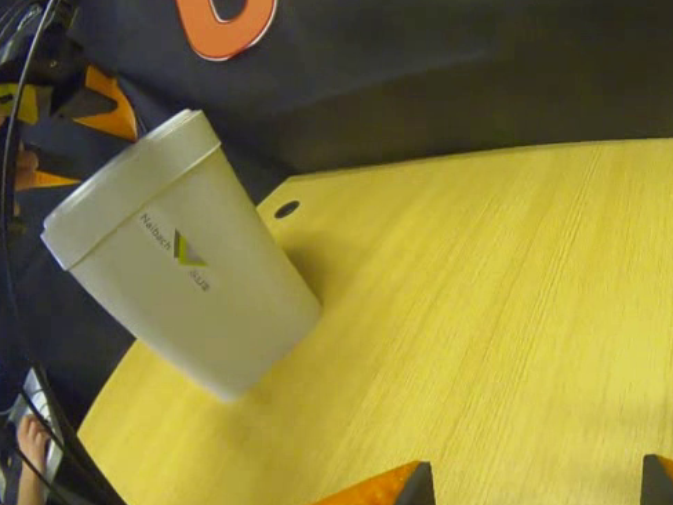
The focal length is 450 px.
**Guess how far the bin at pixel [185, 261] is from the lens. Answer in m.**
Approximately 0.405 m.

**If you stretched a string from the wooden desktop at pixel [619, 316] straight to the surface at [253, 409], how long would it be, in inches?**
About 15.1 in apart.

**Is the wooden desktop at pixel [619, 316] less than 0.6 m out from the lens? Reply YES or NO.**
YES

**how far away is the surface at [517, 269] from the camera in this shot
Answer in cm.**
Roughly 40.2 cm.

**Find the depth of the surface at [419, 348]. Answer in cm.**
About 38.9 cm from the camera.

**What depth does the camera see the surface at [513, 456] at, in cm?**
Maybe 25.7 cm.

